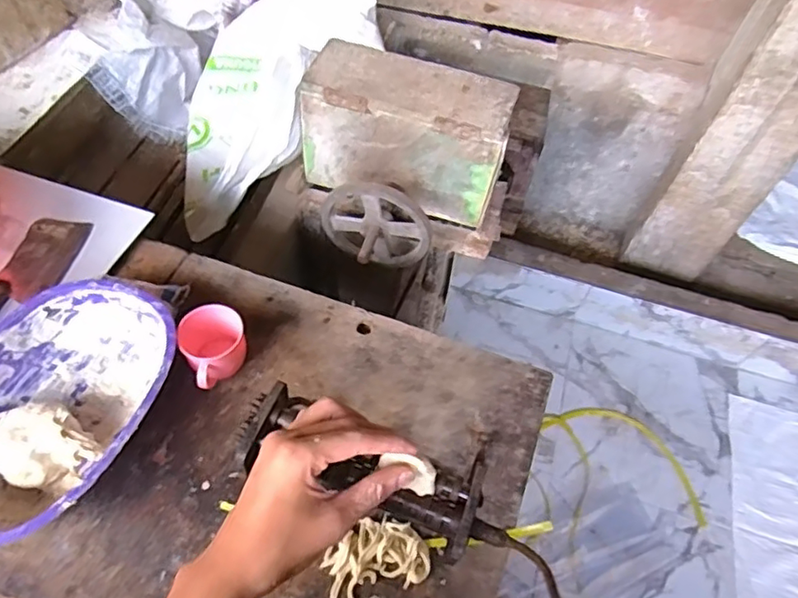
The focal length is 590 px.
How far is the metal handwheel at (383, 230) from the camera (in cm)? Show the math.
Endpoints: (321, 225), (431, 225)
True size ≈ 19.3 cm
Size in pixels = 431 - 321 = 110 px
Depth = focal length * true size / size in pixels = 590 * 19.3 / 110 = 103.5 cm
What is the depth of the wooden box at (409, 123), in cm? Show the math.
Endpoints: (299, 100), (504, 156)
True size ≈ 38.4 cm
Size in pixels = sqrt((504 - 299)^2 + (156 - 100)^2) = 213 px
Depth = focal length * true size / size in pixels = 590 * 38.4 / 213 = 106.4 cm
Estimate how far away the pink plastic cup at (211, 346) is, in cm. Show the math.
Endpoints: (209, 304), (209, 389)
True size ≈ 10.3 cm
Size in pixels = 389 - 304 = 85 px
Depth = focal length * true size / size in pixels = 590 * 10.3 / 85 = 71.5 cm
